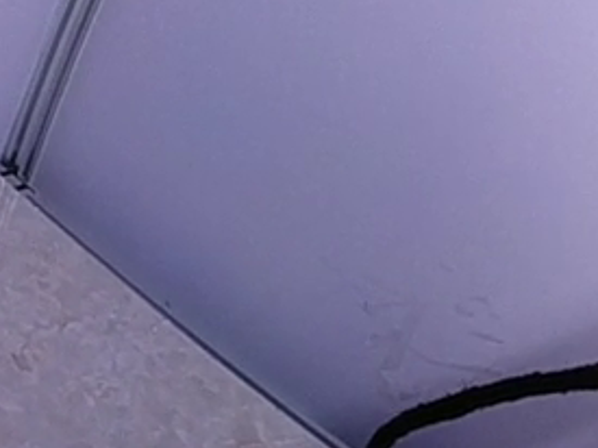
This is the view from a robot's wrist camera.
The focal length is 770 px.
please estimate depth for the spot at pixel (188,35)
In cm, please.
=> 77.7
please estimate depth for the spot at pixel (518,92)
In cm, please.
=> 64.6
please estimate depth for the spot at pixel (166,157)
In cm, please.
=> 81.7
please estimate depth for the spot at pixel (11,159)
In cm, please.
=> 88.4
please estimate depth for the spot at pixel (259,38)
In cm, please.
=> 74.2
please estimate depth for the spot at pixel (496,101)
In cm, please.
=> 65.6
